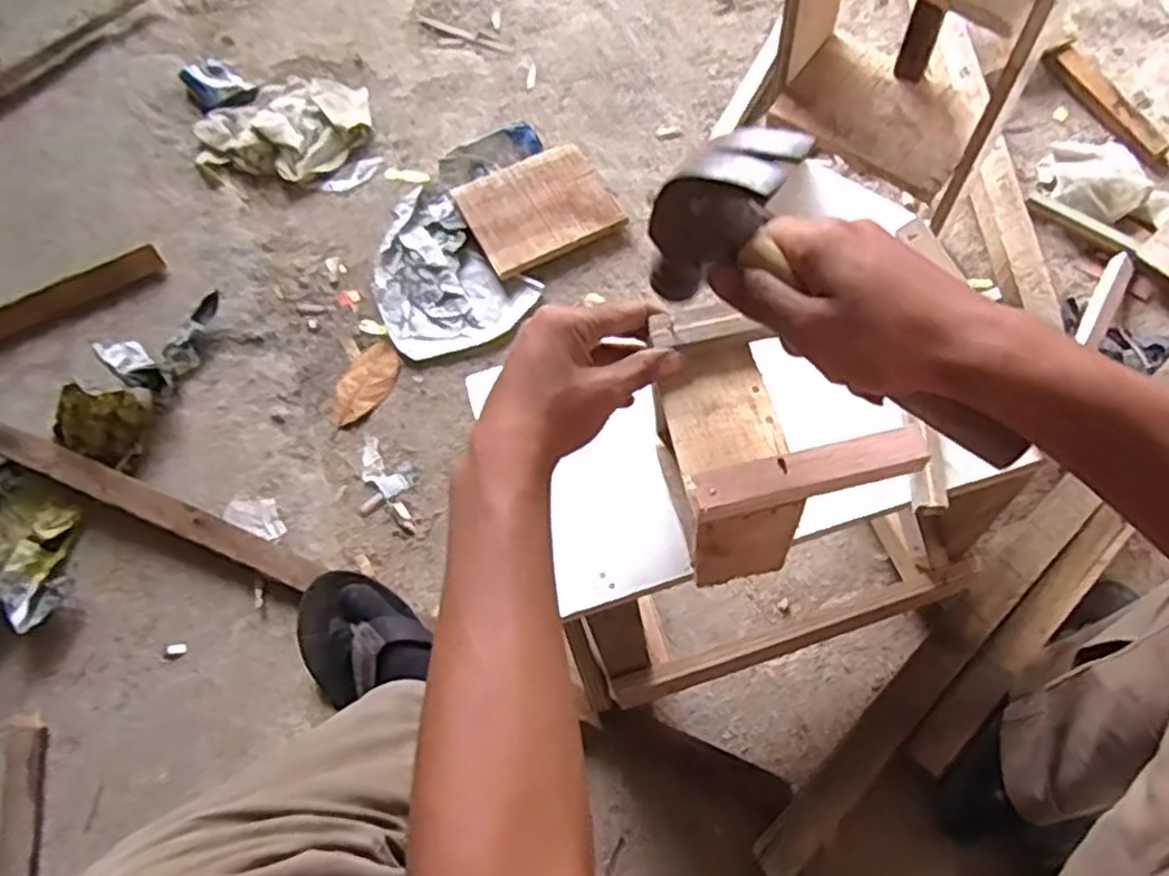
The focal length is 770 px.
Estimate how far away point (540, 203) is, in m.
0.987
